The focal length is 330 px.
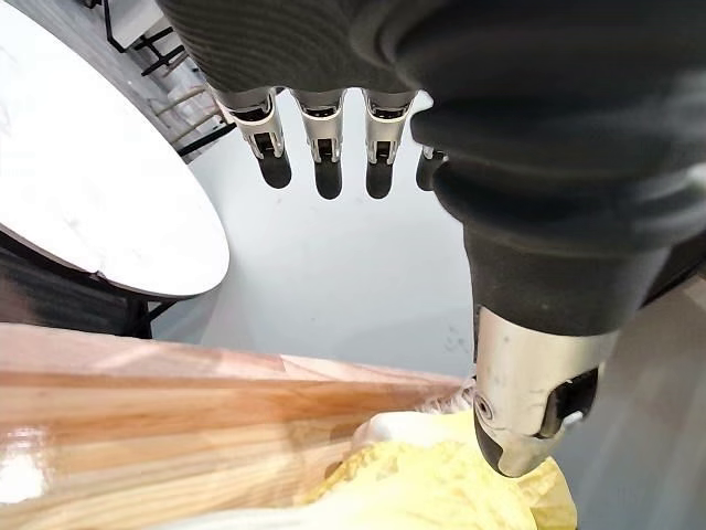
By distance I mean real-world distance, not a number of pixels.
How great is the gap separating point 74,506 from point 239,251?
0.721m

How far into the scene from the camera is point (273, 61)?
76 millimetres

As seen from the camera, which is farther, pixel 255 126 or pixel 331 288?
pixel 331 288

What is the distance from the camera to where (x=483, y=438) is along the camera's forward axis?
0.095 meters

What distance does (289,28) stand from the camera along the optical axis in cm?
6.6

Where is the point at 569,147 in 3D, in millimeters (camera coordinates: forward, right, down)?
(47, 29, -18)

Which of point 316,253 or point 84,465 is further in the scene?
point 316,253

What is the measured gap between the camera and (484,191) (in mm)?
60

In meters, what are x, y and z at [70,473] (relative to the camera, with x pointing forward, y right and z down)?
(0.120, -0.106, 0.072)

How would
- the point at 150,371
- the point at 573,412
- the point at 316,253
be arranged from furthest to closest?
the point at 316,253 → the point at 150,371 → the point at 573,412

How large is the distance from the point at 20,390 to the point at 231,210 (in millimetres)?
832

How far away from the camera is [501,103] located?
1.95 inches

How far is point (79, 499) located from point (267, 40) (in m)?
0.164

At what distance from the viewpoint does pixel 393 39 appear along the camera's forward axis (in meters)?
0.055

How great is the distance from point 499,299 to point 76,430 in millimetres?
148

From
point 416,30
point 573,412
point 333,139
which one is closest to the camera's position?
point 416,30

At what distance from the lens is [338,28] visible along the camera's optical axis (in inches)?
2.52

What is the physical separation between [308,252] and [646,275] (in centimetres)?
68.0

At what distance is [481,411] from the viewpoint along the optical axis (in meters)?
0.091

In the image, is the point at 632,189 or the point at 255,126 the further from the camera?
the point at 255,126

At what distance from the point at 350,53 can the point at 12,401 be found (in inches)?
5.12

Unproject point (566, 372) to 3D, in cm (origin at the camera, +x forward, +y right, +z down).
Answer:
(7.4, 4.5, 2.2)

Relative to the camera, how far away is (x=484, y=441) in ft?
0.311
